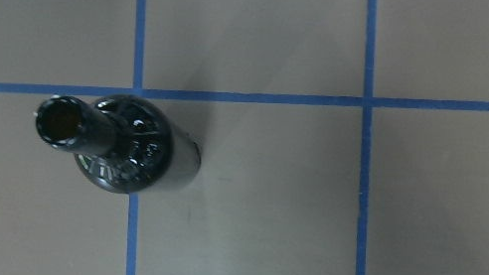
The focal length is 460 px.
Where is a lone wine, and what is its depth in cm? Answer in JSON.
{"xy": [133, 146], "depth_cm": 31.1}
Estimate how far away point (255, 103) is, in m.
0.480
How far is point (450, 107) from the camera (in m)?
0.475
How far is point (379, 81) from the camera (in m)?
0.477
